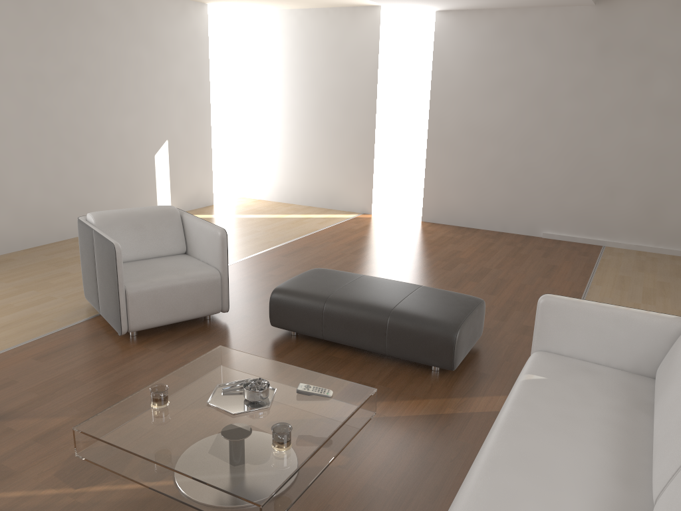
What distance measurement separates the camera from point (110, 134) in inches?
255

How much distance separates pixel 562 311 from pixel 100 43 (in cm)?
550

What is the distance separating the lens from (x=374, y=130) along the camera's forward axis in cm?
759

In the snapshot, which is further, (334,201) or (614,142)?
(334,201)

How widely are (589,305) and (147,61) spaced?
5.79m

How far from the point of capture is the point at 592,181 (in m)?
6.51

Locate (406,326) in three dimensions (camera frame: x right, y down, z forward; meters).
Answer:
(0.38, 0.41, 3.45)

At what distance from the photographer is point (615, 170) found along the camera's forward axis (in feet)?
20.9

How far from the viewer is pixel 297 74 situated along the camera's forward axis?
792 cm

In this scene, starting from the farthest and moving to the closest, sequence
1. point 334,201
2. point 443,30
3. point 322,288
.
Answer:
point 334,201
point 443,30
point 322,288

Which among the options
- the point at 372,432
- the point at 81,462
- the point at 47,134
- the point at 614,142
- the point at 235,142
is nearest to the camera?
the point at 81,462

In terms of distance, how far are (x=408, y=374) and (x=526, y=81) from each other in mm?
4431

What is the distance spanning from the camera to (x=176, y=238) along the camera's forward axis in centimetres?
442

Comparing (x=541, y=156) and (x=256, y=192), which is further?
(x=256, y=192)

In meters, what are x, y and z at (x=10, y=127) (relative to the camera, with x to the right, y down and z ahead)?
(-3.06, -1.19, 5.46)

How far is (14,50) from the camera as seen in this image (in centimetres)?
539

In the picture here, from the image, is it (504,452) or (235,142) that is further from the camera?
(235,142)

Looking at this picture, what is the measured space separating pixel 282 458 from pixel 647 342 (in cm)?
175

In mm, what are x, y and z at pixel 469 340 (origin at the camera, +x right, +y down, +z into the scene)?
(786, 515, 3584)

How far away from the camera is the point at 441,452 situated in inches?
107

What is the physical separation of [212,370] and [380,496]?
3.18 feet

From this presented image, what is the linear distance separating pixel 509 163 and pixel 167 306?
4551mm

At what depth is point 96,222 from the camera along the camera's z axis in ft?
13.5
